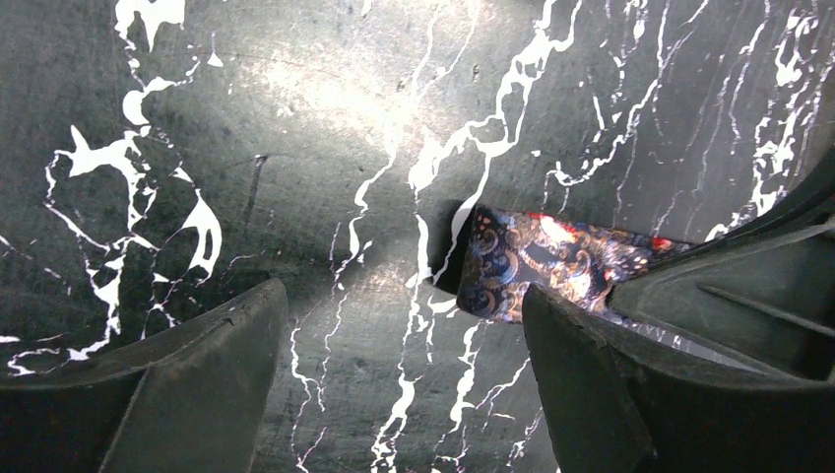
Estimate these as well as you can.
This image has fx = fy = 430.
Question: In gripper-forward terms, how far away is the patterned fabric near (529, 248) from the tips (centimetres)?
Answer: Estimated 2.1 centimeters.

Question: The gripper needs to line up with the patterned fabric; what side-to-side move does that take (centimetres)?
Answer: Probably 4.9 centimeters right.

